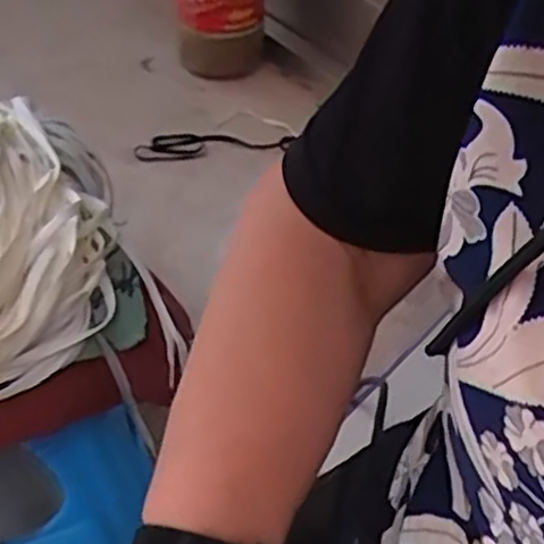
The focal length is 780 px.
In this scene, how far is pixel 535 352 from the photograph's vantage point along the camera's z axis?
24.0 cm

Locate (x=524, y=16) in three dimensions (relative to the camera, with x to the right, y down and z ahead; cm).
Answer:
(7.7, -7.8, 23.4)

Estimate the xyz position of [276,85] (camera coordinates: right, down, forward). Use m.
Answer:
(0.008, -0.324, 1.351)

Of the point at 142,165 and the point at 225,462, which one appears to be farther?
the point at 142,165

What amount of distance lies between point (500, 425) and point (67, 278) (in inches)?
13.88

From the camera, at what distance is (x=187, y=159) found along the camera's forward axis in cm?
125.8

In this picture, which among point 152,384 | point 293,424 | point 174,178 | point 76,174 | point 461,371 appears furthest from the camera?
point 174,178

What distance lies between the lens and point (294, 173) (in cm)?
32.8

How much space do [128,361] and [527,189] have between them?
39.5cm

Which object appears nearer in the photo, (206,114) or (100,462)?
(100,462)

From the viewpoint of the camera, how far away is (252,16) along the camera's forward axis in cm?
135.0

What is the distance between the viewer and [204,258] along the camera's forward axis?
3.539 feet

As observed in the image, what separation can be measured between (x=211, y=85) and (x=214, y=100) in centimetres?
3.9

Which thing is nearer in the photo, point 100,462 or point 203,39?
point 100,462

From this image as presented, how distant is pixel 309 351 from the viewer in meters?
0.319

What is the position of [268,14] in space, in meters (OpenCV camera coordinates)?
(-0.006, -0.441, 1.324)

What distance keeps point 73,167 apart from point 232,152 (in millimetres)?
607

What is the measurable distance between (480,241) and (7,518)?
2.298 ft

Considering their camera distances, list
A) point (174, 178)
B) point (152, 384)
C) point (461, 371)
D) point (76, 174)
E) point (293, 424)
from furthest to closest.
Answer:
point (174, 178) > point (76, 174) > point (152, 384) > point (293, 424) > point (461, 371)

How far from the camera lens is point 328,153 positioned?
1.018 ft

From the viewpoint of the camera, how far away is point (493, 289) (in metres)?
0.254

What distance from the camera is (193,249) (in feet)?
3.545

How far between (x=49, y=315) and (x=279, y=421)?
0.838 ft
